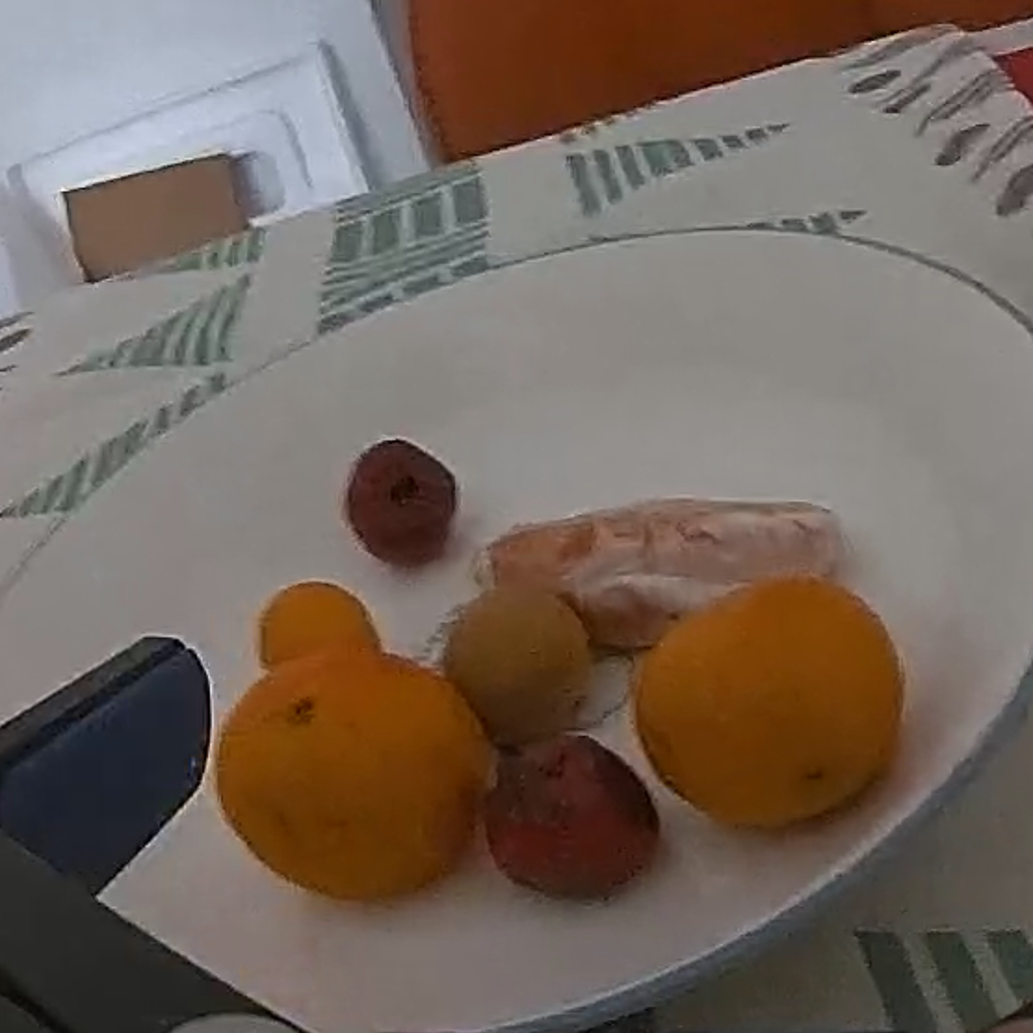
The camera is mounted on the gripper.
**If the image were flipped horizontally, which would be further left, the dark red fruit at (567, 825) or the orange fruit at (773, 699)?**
The orange fruit

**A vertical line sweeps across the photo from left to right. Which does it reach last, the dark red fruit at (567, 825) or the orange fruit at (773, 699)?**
The orange fruit

